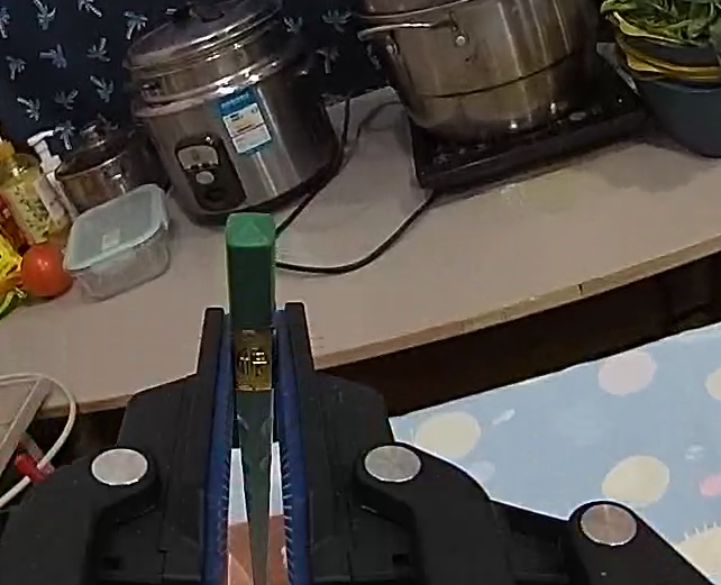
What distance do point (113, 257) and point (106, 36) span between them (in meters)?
0.471

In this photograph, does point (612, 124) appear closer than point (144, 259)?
Yes

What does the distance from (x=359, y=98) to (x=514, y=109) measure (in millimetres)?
468

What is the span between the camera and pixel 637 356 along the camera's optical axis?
1.783 feet

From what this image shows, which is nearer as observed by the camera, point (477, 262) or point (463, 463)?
point (463, 463)

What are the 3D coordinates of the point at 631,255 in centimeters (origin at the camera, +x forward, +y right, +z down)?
(60.3, 24.8, -2.5)

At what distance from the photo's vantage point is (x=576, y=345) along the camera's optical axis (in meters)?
0.778

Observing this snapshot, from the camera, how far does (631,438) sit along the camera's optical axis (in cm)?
48.2

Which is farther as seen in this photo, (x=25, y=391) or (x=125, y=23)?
(x=125, y=23)

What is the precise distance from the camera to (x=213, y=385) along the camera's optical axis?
0.327 ft

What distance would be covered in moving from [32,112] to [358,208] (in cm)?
72.2

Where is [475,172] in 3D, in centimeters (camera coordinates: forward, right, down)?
(77.4, 13.2, -13.2)

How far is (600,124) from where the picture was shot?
734mm

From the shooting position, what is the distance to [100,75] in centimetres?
112.6

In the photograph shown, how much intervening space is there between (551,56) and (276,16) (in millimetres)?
369

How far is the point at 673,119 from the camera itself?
2.186 feet

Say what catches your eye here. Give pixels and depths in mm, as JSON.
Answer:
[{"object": "green chopstick", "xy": [249, 293], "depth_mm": 105}]

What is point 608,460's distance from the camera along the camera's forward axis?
1.561 ft
